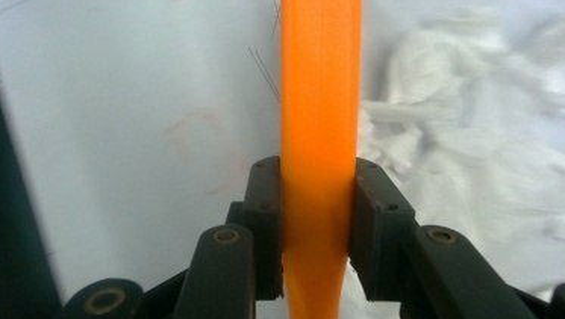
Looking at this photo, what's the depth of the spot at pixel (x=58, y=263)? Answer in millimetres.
173 millimetres.
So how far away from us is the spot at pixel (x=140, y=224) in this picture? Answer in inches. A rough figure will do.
7 inches.
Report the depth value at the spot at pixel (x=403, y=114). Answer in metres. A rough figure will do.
0.17 metres.
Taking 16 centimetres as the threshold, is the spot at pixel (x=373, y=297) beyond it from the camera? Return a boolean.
False
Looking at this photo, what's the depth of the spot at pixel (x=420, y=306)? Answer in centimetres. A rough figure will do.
7 centimetres.
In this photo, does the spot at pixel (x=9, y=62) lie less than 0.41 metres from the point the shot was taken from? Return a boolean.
True
